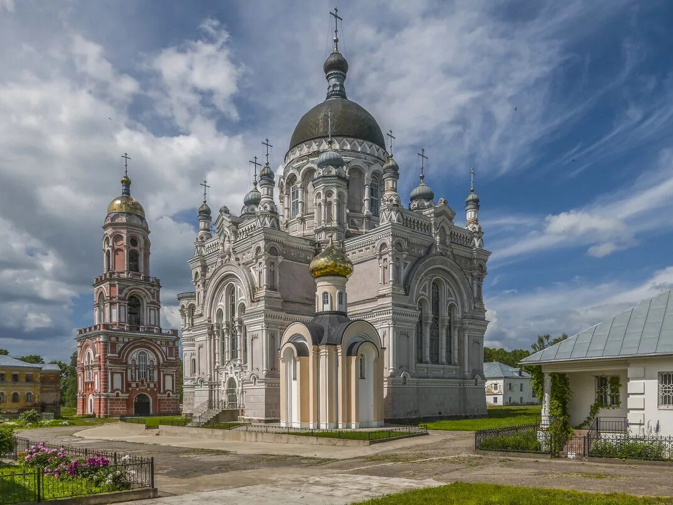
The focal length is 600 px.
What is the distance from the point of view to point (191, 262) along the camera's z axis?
3998cm

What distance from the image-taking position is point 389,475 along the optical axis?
14.1 metres

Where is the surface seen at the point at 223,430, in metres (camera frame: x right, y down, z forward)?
(-4.77, 7.51, 25.49)

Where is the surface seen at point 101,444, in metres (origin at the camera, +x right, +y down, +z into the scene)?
(-9.69, 7.93, 24.98)

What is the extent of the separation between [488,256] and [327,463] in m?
23.2

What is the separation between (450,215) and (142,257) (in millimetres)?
28577

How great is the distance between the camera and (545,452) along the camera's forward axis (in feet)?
52.9

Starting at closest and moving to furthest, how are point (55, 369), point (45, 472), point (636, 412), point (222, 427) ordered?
point (45, 472) < point (636, 412) < point (222, 427) < point (55, 369)

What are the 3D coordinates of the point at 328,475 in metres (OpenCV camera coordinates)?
(-0.18, 5.22, 14.16)

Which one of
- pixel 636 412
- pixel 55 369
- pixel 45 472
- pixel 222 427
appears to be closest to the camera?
pixel 45 472

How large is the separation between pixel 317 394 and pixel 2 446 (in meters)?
13.2

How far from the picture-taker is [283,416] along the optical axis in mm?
26676

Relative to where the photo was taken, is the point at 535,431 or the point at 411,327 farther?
the point at 411,327

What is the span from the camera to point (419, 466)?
15341 mm

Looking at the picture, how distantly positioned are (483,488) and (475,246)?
2604 centimetres

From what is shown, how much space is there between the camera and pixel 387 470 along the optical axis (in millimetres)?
14904

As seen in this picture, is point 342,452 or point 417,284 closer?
point 342,452

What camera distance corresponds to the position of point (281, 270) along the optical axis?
33223mm

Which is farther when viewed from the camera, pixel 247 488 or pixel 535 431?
pixel 535 431

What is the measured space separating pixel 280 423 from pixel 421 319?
9.81 meters

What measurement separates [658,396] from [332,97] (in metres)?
30.2

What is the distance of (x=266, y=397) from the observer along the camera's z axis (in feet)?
101

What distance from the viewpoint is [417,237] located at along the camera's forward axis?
107 ft
